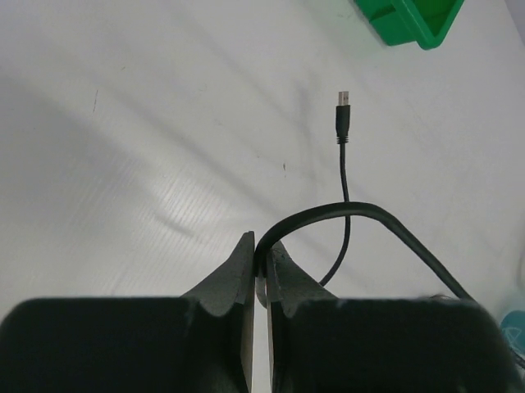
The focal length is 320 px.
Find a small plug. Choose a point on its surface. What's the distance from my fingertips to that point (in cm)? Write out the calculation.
Where the fingertips would meet: pixel (251, 242), depth ≈ 14.9 cm
Small plug: pixel (343, 108), depth ≈ 30.0 cm
Ahead = object depth - fingertip depth = 30.0 - 14.9 = 15.1 cm
Right of the fingertips ≈ 8.5 cm
Down from the fingertips ≈ -10.9 cm
Straight-line distance = √(ahead² + right² + down²) = √(15.1² + 8.5² + (-10.9)²) = 20.5 cm
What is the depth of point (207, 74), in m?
0.291
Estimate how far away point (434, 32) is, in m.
0.341
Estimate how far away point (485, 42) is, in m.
0.479
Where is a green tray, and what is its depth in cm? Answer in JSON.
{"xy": [399, 20], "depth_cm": 34.1}
